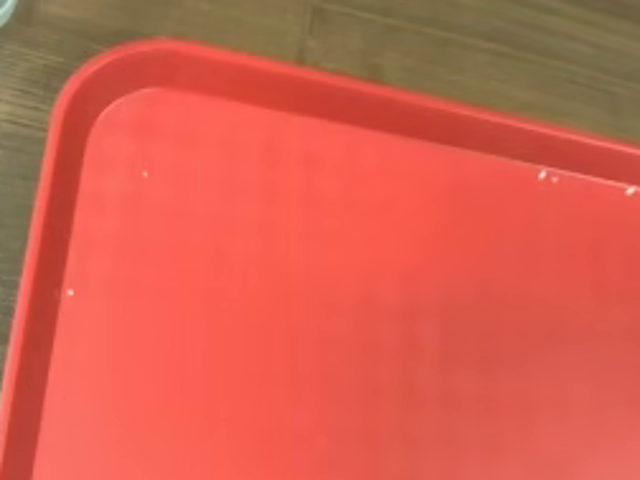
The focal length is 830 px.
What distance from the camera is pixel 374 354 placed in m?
0.326

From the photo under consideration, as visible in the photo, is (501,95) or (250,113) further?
(501,95)

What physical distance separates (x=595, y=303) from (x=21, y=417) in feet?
0.804

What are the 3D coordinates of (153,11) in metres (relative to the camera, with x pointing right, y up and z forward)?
(-0.072, 0.098, 0.362)

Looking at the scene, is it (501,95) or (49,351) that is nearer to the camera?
(49,351)

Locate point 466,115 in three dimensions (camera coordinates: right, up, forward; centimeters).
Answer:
(6.5, 5.5, 37.1)

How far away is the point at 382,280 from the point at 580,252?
0.331ft

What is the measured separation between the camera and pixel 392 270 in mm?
344

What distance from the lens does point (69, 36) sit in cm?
34.5

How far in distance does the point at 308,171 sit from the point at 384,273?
5.4cm

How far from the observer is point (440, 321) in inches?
13.42

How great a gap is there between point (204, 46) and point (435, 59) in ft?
0.388

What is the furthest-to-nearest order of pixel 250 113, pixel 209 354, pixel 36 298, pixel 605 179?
pixel 605 179 → pixel 250 113 → pixel 209 354 → pixel 36 298

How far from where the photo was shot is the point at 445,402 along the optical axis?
0.327 metres

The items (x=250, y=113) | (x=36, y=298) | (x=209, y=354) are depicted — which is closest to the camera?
(x=36, y=298)

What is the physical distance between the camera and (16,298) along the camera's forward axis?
0.296 m

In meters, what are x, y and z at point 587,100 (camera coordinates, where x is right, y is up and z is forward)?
(0.136, 0.070, 0.420)

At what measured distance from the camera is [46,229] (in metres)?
0.295

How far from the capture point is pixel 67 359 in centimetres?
29.0

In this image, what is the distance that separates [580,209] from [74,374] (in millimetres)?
238

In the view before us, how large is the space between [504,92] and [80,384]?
0.242m

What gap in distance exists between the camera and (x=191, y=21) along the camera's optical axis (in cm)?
36.7

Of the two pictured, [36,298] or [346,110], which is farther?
[346,110]
